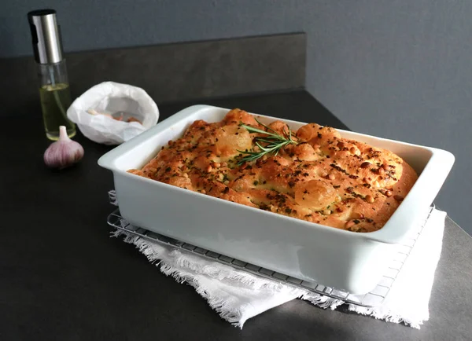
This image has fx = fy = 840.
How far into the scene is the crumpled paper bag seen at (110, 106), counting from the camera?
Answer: It's roughly 111.7 cm from the lens.
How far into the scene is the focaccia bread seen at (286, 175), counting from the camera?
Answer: It's roughly 83.4 cm from the lens.
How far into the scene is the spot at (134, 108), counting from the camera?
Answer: It's roughly 111.7 cm from the lens.
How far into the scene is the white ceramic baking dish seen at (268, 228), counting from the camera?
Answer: It's roughly 76.6 cm from the lens.
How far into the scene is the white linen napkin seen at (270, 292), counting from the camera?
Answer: It's roughly 78.1 cm from the lens.
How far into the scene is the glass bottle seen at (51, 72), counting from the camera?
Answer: It's roughly 104.7 cm from the lens.
